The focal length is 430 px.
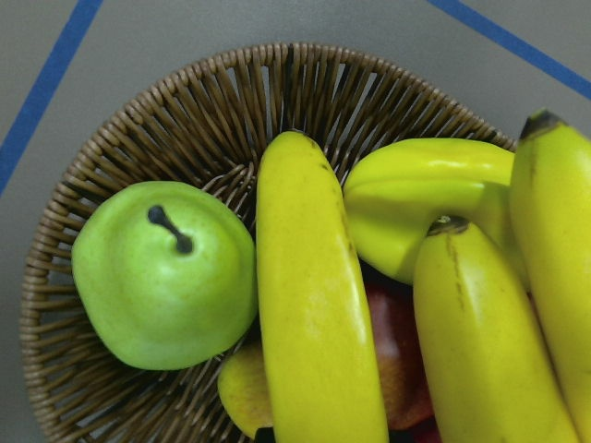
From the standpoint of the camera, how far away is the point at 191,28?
21.6 cm

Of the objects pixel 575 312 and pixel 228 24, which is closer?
pixel 575 312

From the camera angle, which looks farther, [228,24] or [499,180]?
[228,24]

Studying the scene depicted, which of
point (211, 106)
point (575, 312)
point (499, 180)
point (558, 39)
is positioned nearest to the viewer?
point (575, 312)

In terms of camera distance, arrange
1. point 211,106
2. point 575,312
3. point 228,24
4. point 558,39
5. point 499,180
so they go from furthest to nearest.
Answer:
point 558,39
point 228,24
point 211,106
point 499,180
point 575,312

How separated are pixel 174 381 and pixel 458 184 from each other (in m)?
0.16

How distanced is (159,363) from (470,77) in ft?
0.72

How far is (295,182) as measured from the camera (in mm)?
148

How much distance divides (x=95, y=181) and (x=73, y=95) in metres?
0.06

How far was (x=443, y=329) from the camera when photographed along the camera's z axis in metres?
0.14

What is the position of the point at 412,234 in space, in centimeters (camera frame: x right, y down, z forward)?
(4.5, 0.6, 16.6)

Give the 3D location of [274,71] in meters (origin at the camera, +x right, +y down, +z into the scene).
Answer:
(-0.009, -0.066, 0.190)

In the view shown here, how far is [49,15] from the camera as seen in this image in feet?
0.67

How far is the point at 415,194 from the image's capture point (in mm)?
163

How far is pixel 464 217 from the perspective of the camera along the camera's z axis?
0.16 m

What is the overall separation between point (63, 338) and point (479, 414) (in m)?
0.16

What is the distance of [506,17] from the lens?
0.815 ft

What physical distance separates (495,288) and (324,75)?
0.12 m

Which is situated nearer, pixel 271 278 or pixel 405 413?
pixel 271 278

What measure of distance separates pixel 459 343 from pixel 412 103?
116 mm

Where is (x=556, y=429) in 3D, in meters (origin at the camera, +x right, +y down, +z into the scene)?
(0.074, 0.059, 0.119)

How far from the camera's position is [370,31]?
0.766 feet

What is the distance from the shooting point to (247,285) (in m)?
0.15
